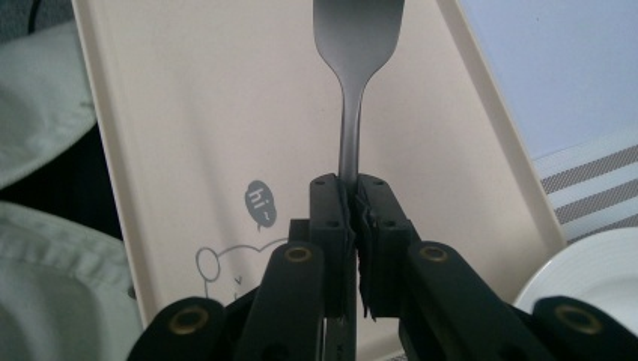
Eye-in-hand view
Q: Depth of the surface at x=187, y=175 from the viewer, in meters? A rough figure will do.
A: 0.22 meters
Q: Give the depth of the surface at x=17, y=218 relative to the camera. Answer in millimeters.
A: 223 millimeters
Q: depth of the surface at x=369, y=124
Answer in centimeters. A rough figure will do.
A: 24 centimeters
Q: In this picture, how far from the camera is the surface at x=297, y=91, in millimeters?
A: 240 millimeters
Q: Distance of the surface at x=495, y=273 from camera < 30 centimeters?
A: yes
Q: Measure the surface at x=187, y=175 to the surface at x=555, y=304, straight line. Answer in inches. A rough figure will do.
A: 8 inches
